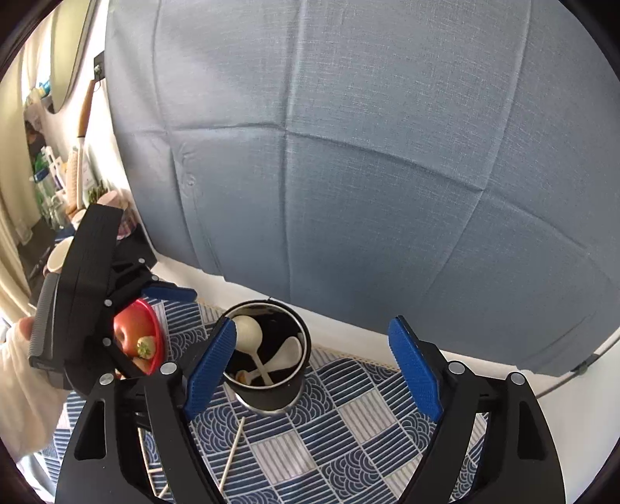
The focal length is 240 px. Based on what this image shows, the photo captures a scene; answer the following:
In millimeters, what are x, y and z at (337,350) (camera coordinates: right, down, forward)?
(50, 163, 395)

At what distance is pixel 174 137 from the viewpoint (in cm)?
26.6

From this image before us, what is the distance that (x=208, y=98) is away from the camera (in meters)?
0.214

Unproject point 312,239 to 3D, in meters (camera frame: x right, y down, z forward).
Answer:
(0.004, -0.023, 0.307)

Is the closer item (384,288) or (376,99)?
(376,99)

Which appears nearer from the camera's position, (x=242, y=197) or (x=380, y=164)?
(x=380, y=164)

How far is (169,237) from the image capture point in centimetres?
44.5

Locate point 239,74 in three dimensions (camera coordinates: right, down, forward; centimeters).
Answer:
(-7.3, -19.1, 18.7)

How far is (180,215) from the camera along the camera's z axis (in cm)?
38.0

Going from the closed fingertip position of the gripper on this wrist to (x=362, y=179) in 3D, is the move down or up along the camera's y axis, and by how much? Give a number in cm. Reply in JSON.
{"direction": "up", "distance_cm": 11.5}

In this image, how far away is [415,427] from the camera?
0.958 feet

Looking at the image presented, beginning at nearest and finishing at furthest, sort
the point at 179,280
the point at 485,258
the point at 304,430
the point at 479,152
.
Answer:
the point at 479,152 → the point at 485,258 → the point at 304,430 → the point at 179,280

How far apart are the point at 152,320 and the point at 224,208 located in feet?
0.686

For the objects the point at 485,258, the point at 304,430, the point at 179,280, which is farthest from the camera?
the point at 179,280

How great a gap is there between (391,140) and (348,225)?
0.362 feet

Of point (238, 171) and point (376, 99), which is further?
point (238, 171)

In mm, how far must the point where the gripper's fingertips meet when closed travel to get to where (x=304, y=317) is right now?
317

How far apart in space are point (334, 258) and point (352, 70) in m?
0.227

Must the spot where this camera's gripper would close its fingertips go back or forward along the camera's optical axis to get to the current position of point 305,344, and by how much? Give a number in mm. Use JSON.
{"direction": "forward", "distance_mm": 106}

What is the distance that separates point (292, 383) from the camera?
215 millimetres

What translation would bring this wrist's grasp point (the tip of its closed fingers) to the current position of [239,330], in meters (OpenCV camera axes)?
(-0.080, 0.046, 0.125)

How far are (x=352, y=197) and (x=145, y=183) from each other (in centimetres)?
38.2

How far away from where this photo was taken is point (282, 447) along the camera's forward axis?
0.269 metres

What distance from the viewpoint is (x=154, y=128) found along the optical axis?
26.6 cm

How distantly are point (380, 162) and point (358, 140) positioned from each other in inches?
1.20

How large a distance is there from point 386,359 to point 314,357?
0.427 ft

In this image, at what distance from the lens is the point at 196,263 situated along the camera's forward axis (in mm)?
471
